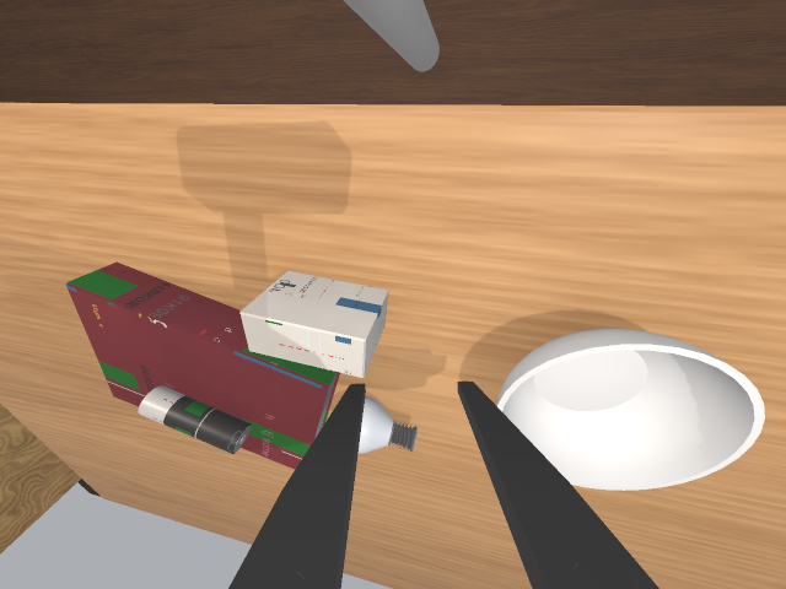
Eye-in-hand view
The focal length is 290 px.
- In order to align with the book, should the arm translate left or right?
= left
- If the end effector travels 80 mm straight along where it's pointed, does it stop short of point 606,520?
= No
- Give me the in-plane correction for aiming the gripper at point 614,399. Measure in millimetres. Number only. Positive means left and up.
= [-116, -15]
